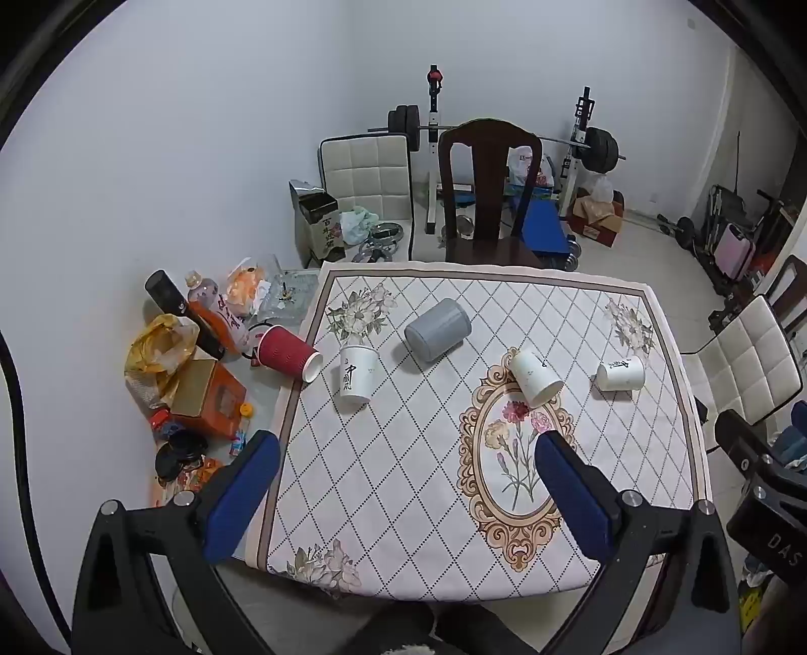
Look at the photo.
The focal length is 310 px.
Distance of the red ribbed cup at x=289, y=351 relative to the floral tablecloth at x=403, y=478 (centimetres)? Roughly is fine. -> 30 centimetres
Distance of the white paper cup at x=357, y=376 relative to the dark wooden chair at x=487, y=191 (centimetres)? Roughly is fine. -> 100 centimetres
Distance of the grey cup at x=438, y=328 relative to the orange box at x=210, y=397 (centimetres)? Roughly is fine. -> 42 centimetres
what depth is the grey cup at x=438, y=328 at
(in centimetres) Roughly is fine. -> 53 centimetres
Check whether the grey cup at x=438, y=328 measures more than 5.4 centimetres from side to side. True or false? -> true
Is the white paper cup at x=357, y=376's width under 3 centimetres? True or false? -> false
